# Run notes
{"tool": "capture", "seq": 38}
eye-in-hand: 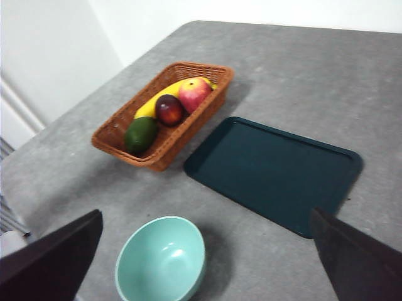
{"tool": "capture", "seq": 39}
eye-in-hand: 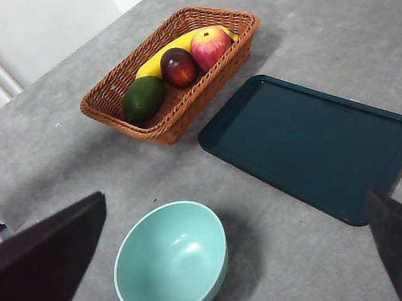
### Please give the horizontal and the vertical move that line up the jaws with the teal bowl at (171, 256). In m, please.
left: 0.074; down: 0.224

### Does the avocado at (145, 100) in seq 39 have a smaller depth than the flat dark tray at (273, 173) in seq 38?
nope

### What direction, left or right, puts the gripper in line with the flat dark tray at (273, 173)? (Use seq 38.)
right

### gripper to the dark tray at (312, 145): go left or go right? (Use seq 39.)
right

